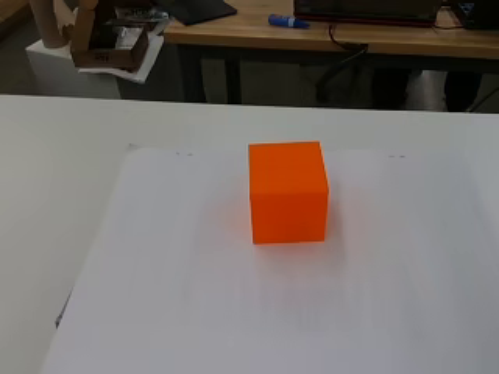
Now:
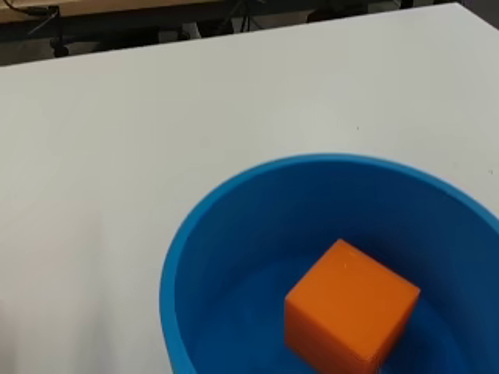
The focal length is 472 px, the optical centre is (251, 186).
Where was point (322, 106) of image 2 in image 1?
out of view
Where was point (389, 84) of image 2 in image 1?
out of view
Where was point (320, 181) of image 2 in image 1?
out of view
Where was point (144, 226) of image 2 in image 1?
out of view
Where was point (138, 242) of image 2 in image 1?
out of view
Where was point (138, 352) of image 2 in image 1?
out of view
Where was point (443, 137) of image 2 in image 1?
out of view
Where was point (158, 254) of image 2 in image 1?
out of view
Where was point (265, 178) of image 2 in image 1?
out of view
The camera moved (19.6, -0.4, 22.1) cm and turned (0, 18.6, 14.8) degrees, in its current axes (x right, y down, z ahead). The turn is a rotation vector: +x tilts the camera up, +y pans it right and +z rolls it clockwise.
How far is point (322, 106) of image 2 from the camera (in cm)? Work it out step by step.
In image 1: out of view, so can't triangulate
Depth by eye ≈ 47.3 cm
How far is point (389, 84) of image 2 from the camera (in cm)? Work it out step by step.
In image 1: out of view, so can't triangulate
Depth by eye ≈ 50.0 cm
